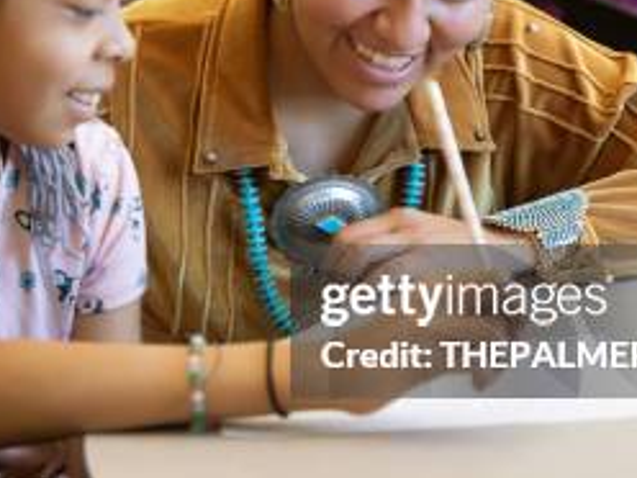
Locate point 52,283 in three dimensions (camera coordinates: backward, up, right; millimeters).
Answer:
(-1358, -31, -184)

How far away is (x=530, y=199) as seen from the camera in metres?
1.61

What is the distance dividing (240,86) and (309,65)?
0.06 m

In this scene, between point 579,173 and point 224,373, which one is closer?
point 224,373

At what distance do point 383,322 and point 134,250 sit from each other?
14.9 inches

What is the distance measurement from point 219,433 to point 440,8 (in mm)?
473

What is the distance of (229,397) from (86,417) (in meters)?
0.08

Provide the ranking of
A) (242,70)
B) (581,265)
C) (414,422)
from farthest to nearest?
(242,70), (581,265), (414,422)

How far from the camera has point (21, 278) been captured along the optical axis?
4.42ft

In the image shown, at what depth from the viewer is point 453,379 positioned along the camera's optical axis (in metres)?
1.04

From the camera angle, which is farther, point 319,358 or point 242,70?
point 242,70

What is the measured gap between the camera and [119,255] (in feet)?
4.49

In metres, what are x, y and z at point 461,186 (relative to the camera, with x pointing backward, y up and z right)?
(-1.22, 0.03, 0.09)

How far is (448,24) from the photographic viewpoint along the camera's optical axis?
4.60ft

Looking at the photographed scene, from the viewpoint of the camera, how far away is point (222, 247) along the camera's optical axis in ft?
4.84

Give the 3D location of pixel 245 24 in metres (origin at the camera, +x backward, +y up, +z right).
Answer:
(-1.53, 0.17, -0.06)

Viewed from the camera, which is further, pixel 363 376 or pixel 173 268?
pixel 173 268

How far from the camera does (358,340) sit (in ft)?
3.39

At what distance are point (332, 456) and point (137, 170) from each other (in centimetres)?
55

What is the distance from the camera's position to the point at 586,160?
1560 millimetres

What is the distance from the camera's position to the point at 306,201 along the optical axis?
4.25ft

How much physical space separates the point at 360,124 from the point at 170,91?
6.0 inches

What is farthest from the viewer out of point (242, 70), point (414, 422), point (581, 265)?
point (242, 70)
